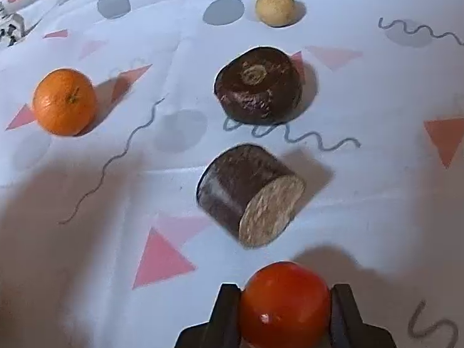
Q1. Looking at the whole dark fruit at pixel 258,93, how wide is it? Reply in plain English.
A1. My estimate is 4.0 centimeters.

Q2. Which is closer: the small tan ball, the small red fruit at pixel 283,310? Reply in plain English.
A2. The small red fruit, it seems.

